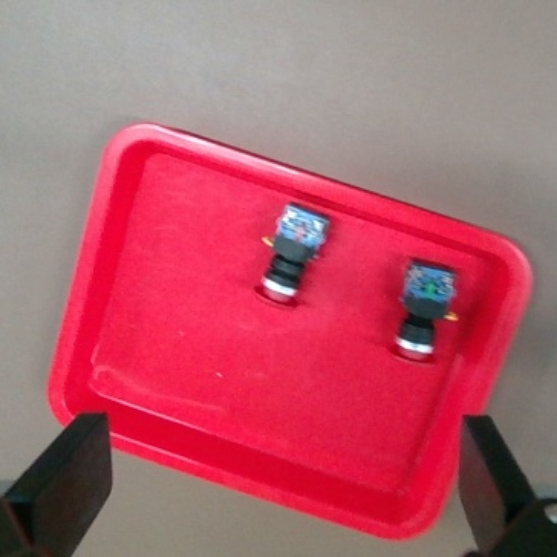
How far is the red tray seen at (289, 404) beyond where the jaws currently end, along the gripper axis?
32.3 cm

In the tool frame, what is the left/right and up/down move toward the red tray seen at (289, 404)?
left 1.8 cm and down 11.5 cm

